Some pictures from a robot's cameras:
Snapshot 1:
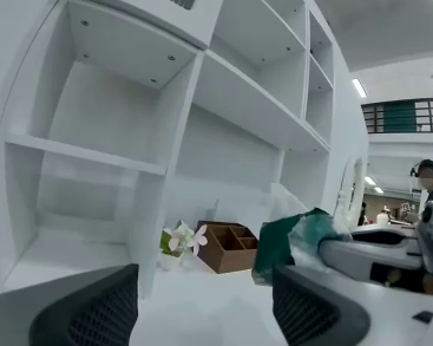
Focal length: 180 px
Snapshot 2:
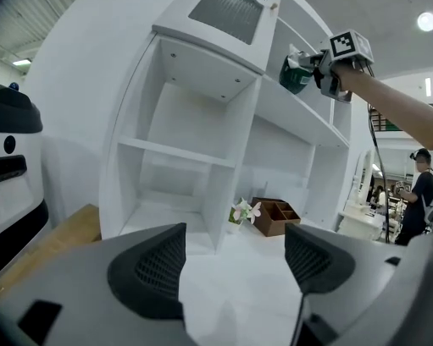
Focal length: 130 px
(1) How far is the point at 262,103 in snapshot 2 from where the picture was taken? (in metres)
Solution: Around 0.418 metres.
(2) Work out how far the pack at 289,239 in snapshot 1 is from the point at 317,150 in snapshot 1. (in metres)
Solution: Around 0.721 metres.
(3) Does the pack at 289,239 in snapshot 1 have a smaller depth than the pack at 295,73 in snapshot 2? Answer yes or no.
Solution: Yes.
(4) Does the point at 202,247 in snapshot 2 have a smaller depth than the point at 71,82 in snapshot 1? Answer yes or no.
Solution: Yes.
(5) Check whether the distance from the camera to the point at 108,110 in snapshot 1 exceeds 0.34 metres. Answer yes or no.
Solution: Yes.
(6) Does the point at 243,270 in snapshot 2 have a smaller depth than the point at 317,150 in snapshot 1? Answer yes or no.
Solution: Yes.
